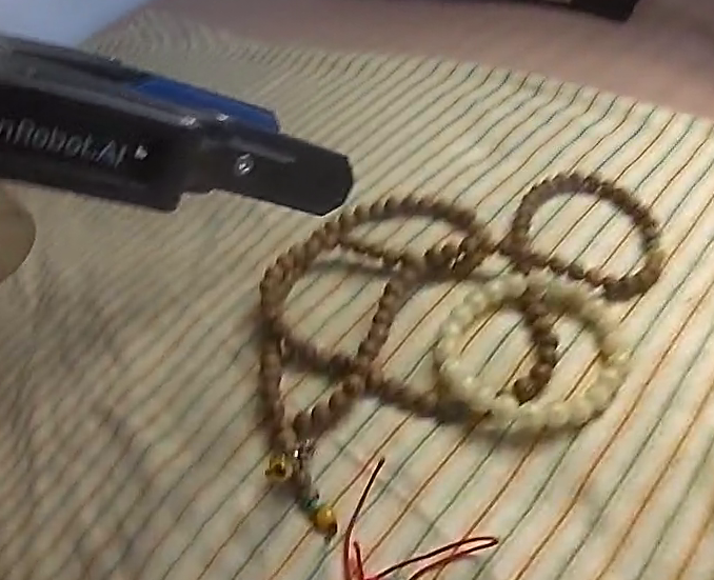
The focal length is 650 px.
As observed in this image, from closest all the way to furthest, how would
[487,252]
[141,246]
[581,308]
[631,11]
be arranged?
[581,308] < [487,252] < [141,246] < [631,11]

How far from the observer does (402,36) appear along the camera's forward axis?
38.3cm

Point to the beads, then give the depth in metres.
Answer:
[389, 287], 0.223 metres

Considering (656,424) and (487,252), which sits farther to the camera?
(487,252)

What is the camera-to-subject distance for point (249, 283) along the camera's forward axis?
0.25 m

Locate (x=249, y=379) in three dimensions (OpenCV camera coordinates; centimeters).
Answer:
(-3.7, 2.9, 21.9)

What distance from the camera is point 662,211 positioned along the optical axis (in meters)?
0.23

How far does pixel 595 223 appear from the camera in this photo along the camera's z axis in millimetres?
237

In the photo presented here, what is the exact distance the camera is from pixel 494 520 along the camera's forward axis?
16.7cm

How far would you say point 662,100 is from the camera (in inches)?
11.66

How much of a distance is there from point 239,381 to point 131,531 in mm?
62

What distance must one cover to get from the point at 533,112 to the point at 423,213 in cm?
8.7

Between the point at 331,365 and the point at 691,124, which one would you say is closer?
the point at 331,365

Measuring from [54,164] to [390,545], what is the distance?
0.423 ft

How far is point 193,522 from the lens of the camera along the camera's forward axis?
18.8 cm

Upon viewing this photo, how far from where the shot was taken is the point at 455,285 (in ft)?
0.75

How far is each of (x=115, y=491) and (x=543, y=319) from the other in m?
0.15

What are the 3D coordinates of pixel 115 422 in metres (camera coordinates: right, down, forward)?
(-0.090, 0.044, 0.223)
